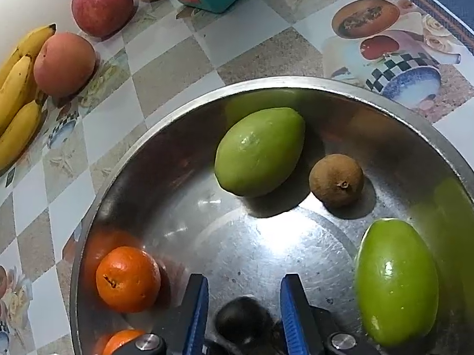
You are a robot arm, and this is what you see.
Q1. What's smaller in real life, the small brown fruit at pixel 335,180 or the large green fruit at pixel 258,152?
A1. the small brown fruit

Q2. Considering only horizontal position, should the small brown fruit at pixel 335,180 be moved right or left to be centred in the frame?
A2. left

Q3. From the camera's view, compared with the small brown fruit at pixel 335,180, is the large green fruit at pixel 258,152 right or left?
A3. left

